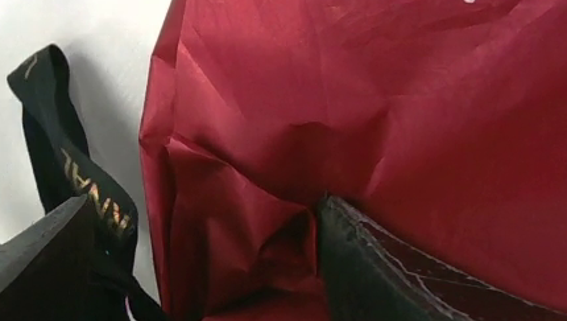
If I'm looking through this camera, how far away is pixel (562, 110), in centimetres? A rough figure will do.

14 cm

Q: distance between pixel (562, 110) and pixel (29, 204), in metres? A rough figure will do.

0.19 m

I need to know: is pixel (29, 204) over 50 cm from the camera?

no

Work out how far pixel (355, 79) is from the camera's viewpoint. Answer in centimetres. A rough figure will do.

15 cm

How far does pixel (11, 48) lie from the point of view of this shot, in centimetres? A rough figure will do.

24 cm

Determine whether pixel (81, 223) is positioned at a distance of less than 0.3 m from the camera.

yes

